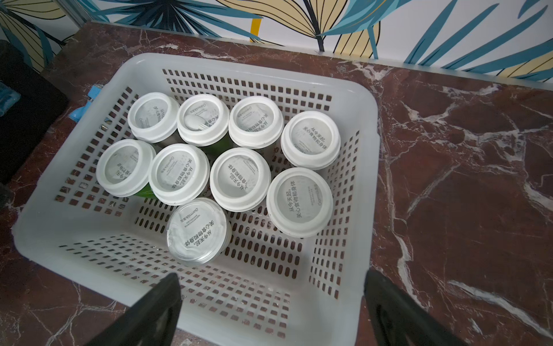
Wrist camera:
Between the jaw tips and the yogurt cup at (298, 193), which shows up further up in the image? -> The yogurt cup at (298, 193)
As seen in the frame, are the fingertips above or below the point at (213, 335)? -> Above
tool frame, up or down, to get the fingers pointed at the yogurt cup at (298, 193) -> down
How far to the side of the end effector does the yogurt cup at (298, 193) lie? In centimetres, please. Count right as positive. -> +2.9
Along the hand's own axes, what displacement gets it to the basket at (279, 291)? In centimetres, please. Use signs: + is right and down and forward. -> (+0.8, +13.2, +8.1)
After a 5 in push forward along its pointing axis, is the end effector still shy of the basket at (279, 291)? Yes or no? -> No
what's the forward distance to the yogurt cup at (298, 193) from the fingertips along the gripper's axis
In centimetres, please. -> 12.3
